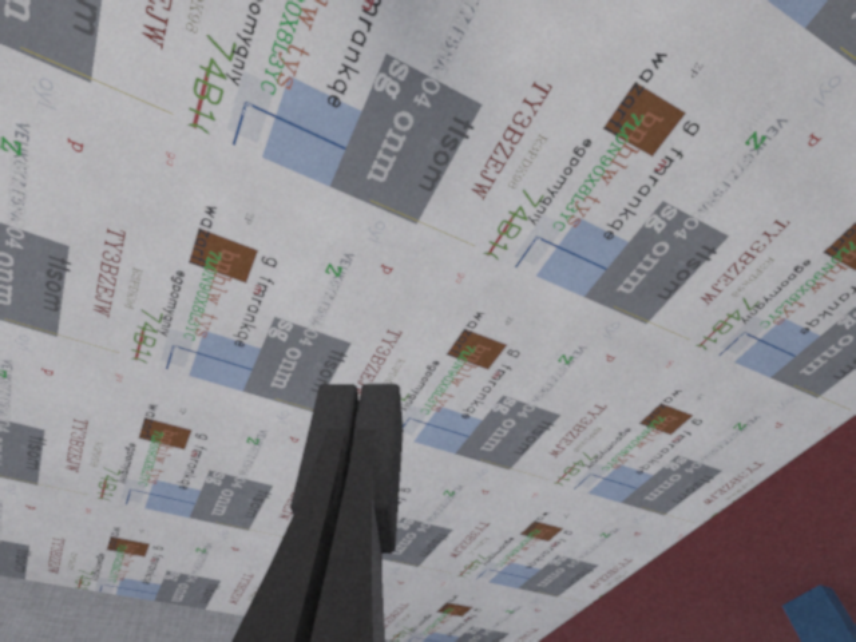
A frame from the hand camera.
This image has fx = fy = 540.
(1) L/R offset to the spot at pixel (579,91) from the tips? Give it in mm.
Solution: Maybe 85 mm to the right.
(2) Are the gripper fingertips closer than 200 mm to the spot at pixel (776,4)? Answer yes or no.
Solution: no
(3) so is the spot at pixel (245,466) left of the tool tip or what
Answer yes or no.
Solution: yes
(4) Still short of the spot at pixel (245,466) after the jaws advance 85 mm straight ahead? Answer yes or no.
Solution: yes
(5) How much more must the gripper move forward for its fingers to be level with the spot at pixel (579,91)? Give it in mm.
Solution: Roughly 204 mm.
